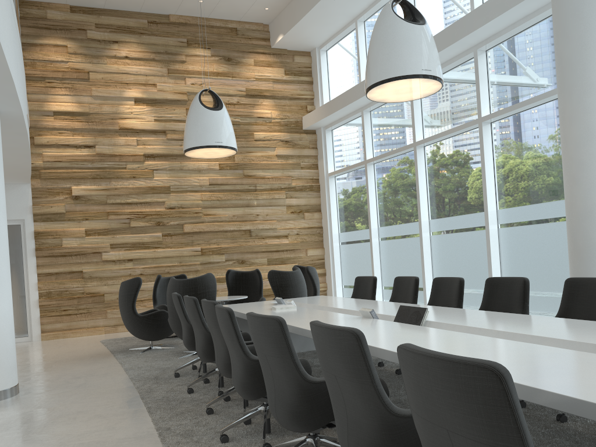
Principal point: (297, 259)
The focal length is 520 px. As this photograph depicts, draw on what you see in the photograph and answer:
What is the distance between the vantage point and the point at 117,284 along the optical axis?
10.6m

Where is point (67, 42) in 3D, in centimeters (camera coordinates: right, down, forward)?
(-464, -438, 1041)

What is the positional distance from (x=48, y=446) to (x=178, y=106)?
8.73 meters

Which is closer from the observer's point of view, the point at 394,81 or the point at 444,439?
the point at 444,439

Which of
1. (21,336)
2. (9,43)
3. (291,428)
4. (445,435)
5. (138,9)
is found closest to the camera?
(445,435)

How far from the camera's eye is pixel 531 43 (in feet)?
23.1

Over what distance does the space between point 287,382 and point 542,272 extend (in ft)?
18.2

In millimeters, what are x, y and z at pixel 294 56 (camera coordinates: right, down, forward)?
(-75, -4737, 12073)

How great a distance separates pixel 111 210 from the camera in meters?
10.6

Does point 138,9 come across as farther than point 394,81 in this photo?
Yes

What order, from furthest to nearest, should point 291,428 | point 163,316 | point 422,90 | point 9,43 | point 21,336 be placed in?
point 21,336 > point 163,316 > point 422,90 > point 9,43 > point 291,428

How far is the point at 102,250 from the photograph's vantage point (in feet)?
34.5

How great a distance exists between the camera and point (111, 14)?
35.2 feet

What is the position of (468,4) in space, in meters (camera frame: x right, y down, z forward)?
(2.67, -3.97, 8.06)

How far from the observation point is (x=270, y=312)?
5.26 meters

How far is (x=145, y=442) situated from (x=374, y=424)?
7.53 ft

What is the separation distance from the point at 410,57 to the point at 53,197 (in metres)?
7.79

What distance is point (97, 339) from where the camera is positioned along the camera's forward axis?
974 cm

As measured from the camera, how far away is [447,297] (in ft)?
17.3

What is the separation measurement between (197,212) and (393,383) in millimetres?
7316

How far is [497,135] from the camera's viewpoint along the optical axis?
7702mm

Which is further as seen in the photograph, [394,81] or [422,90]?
[422,90]

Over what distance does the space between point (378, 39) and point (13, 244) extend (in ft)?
26.7
